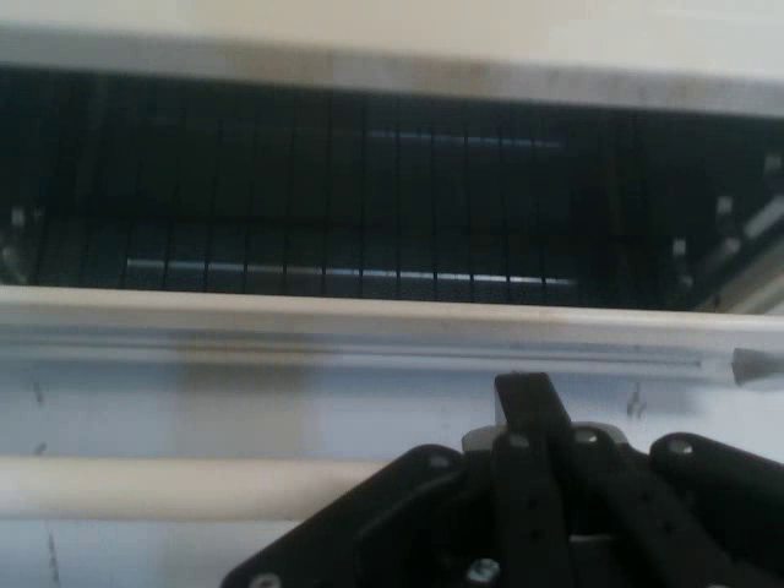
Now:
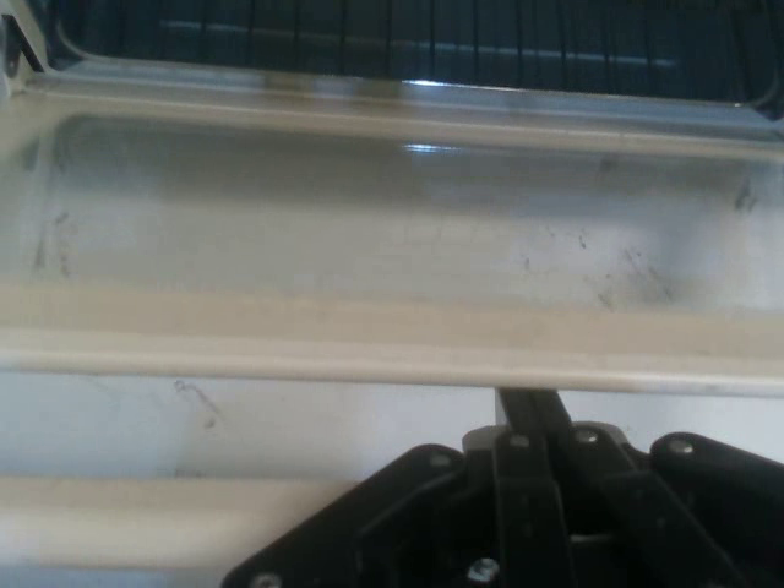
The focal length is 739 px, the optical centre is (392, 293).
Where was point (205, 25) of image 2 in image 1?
[167, 262]
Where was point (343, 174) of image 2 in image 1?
[284, 392]
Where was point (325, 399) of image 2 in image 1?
out of view
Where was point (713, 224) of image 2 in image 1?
hidden
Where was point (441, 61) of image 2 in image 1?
[369, 285]
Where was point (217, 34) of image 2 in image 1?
[177, 270]
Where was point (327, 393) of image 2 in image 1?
out of view
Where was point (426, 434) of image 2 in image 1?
out of view
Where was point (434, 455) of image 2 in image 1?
on the gripper
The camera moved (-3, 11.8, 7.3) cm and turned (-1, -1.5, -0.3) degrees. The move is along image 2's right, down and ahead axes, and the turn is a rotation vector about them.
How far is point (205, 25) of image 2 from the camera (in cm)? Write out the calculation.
Same point in image 1: (167, 262)
Lens distortion: small
Corrected for the turn = (167, 262) rotated by (1, 1.5, 0.3) degrees = (188, 248)
Disparity in y = 248 - 25 = 223 px
Pixels from centre = 248 - 293 = -45 px
Depth = (focal length · move down - pixels from centre · move ahead) / disparity = (739 · 11.8 - (-45) · 7.3) / 223 = (8720.2 - (-328.5)) / 223 = 9048.7 / 223 = 40.6 cm
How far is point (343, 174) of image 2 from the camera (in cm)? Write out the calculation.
Same point in image 1: (284, 392)
Lens distortion: small
Corrected for the turn = (284, 392) rotated by (1, 1.5, 0.3) degrees = (303, 378)
Disparity in y = 378 - 174 = 204 px
Pixels from centre = 378 - 293 = 85 px
Depth = (focal length · move down - pixels from centre · move ahead) / disparity = (739 · 11.8 - 85 · 7.3) / 204 = (8720.2 - 620.5) / 204 = 8099.7 / 204 = 39.7 cm
